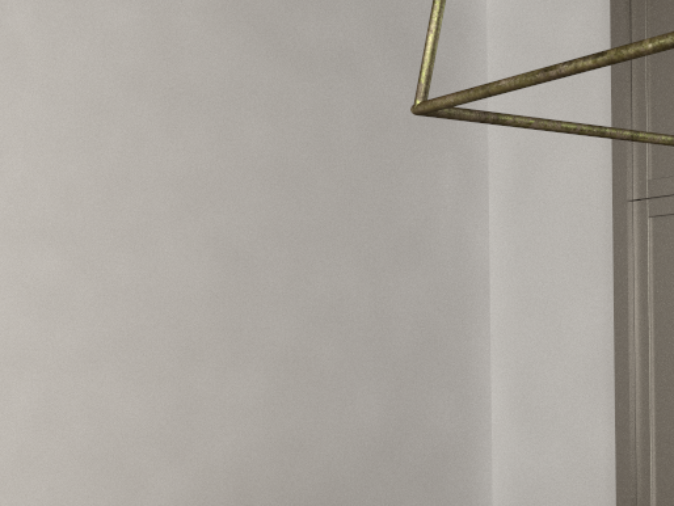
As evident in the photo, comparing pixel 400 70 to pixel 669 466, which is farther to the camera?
pixel 400 70

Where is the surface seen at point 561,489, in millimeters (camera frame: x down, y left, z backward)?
(770, -730, -3784)

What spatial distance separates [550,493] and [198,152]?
1.60 m

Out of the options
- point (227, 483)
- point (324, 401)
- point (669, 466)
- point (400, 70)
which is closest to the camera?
point (669, 466)

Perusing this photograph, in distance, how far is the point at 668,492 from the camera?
283cm

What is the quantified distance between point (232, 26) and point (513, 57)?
40.9 inches

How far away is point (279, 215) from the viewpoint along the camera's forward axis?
3.60m

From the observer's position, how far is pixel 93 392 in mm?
3199

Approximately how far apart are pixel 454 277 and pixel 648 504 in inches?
51.5

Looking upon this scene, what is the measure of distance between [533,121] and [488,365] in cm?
346

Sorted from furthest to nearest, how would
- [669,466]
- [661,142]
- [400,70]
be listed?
[400,70] → [669,466] → [661,142]

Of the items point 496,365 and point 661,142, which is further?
point 496,365

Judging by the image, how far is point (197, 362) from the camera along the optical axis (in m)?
3.40

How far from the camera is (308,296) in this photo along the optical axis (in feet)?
12.0

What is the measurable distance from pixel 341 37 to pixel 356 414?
3.97 feet

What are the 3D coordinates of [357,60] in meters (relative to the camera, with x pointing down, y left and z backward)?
(-0.62, -0.06, -3.82)

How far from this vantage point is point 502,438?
401 centimetres

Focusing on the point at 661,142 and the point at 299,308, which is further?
the point at 299,308

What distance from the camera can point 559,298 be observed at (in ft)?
12.6

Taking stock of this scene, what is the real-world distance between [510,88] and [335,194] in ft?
10.4

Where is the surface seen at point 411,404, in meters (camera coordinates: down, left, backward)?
(0.50, -0.25, -3.86)

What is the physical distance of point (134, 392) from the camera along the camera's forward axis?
3272 mm

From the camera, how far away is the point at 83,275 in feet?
10.5
